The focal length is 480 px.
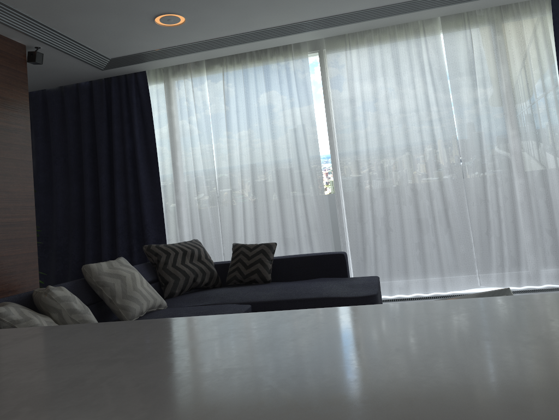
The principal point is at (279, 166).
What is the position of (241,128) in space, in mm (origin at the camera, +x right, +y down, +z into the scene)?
(-400, -401, 5007)

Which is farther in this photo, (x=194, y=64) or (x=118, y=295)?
(x=194, y=64)

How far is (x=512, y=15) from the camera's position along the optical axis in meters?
4.43

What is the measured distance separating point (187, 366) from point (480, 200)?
175 inches

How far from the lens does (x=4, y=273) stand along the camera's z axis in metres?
3.63

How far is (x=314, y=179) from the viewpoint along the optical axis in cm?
479

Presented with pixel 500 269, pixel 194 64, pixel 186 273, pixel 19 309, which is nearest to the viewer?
pixel 19 309

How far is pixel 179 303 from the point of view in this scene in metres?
3.51

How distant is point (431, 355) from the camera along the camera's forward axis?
1.12 ft

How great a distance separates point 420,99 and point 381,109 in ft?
1.24

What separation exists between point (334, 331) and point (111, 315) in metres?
3.09

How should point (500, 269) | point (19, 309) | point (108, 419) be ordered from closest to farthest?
point (108, 419) < point (19, 309) < point (500, 269)

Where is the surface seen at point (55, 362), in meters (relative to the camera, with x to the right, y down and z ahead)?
(-0.20, 0.18, 0.43)

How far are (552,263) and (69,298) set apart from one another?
3894mm

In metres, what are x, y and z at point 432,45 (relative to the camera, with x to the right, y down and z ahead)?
(1.46, -1.16, 4.59)

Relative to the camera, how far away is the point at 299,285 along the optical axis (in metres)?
3.62

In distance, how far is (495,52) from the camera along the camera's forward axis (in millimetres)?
4419

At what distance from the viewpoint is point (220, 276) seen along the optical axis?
13.9ft

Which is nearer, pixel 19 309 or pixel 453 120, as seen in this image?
pixel 19 309

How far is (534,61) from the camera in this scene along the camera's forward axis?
4409 mm

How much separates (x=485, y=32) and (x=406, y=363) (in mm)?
4790

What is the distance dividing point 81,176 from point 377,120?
3.25m

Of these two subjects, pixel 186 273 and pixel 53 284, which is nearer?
pixel 186 273
